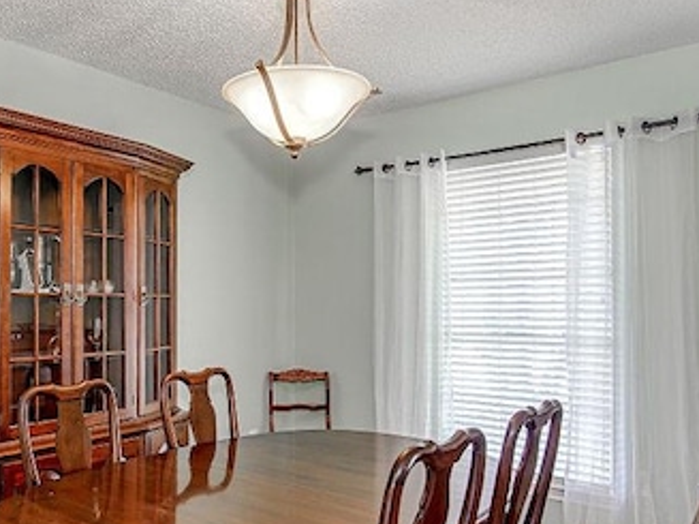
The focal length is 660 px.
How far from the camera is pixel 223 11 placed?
2826mm

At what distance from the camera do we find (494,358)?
3.98 metres

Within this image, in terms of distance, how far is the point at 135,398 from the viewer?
9.76ft

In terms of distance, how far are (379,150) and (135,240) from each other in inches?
76.6

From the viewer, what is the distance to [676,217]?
3.51 metres

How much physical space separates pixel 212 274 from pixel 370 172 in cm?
124

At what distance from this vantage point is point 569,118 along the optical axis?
12.7 feet

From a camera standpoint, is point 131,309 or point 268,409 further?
point 268,409

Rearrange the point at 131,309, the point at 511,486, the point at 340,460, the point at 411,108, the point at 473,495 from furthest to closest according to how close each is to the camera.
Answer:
the point at 411,108
the point at 131,309
the point at 340,460
the point at 511,486
the point at 473,495

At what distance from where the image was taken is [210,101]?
4.06 meters

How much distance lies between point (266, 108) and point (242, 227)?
7.68 ft

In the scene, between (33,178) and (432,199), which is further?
(432,199)

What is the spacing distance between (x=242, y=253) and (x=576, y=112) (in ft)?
6.82

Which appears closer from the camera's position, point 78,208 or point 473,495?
point 473,495

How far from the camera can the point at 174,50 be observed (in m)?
3.21

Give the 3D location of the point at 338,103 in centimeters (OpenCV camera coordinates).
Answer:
(-5, -49, 211)

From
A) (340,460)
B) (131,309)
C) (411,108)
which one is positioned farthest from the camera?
(411,108)

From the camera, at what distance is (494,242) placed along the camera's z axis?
402 centimetres

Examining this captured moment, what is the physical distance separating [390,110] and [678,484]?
258cm

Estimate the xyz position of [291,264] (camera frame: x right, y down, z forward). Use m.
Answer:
(-0.44, 0.02, 4.77)

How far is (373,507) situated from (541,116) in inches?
109

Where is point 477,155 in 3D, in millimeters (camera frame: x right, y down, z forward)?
(706, -613, 4085)

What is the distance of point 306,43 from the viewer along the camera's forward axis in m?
3.21
